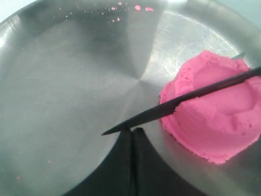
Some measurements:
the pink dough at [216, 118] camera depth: 5 in
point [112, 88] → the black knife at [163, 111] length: 2 in
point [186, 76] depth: 5 in
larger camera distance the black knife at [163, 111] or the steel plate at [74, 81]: the steel plate
